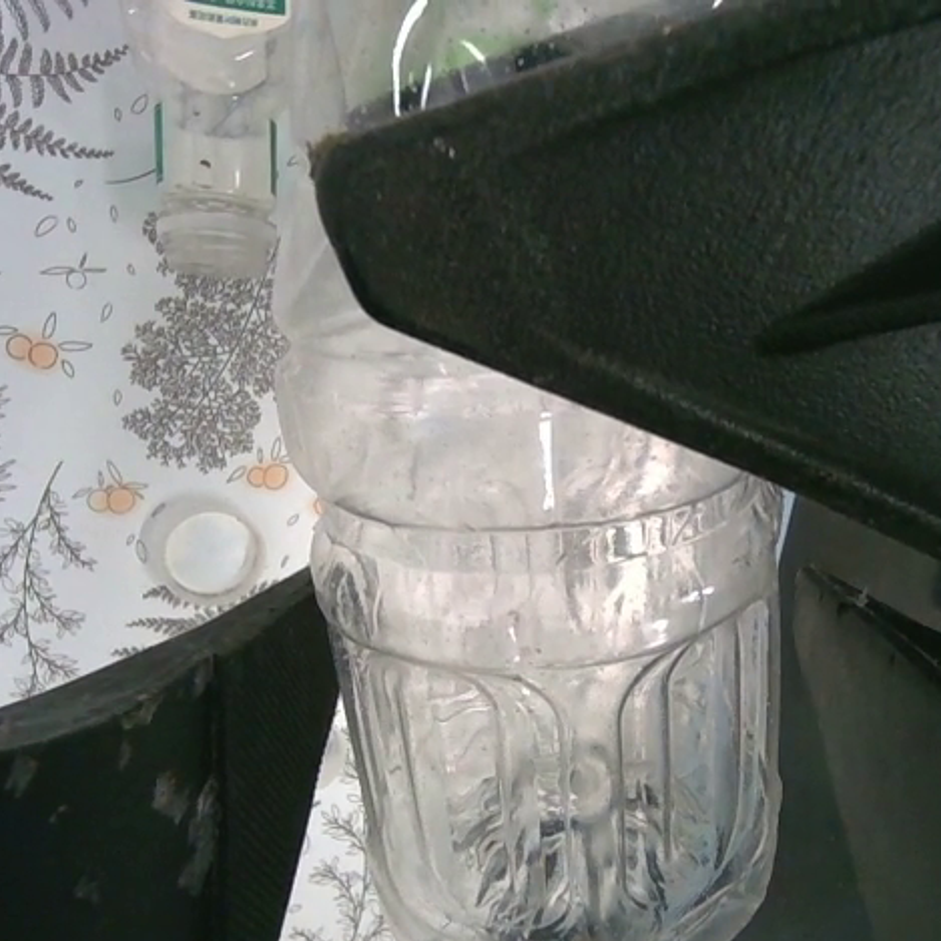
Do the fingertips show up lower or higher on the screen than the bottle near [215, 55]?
lower
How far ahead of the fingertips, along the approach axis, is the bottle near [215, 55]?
203 mm
